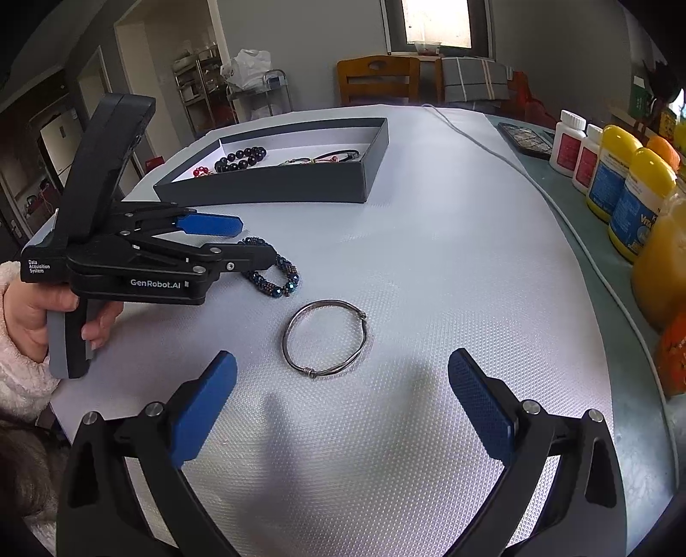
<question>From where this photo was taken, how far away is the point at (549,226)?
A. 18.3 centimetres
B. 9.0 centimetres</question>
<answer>A</answer>
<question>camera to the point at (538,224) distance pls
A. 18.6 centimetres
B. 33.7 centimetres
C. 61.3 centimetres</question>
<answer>A</answer>
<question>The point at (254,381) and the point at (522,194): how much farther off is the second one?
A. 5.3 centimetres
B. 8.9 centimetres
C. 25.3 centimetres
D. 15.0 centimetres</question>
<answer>B</answer>
